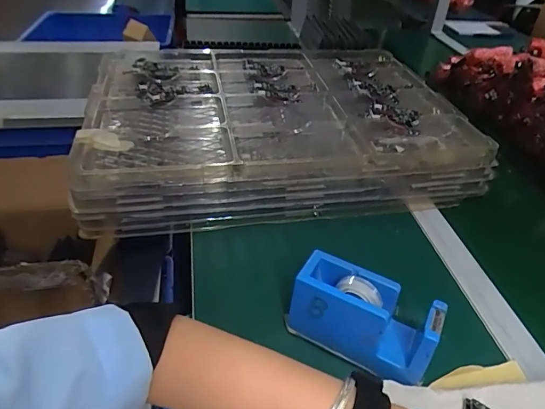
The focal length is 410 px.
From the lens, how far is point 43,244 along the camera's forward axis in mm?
786

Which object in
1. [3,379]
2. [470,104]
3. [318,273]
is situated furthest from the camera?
[470,104]

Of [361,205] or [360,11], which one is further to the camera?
[360,11]

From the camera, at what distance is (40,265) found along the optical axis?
21.83 inches

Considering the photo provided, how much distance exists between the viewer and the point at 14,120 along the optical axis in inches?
29.17

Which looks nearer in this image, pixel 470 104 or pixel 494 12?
pixel 470 104

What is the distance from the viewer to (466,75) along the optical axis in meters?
0.873

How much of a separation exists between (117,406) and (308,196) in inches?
13.47

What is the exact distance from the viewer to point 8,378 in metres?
0.213

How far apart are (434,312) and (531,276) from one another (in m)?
0.277

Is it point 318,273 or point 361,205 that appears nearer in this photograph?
point 318,273

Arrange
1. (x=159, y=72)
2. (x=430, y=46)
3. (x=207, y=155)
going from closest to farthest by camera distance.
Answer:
(x=207, y=155), (x=159, y=72), (x=430, y=46)

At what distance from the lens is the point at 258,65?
751 mm

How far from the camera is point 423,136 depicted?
60.1cm

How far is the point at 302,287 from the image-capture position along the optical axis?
0.373 meters

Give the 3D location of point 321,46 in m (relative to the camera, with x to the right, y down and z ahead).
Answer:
(0.102, -0.329, 0.847)

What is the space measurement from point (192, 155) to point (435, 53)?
104.3 cm

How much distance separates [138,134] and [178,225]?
0.143m

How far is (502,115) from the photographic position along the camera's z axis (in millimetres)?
796

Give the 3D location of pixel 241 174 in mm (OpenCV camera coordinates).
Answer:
(-37, -36, 493)

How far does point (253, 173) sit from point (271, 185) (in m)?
0.031

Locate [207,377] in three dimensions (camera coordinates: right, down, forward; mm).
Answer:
(-40, 108, 261)

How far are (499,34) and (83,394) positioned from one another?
58.42 inches
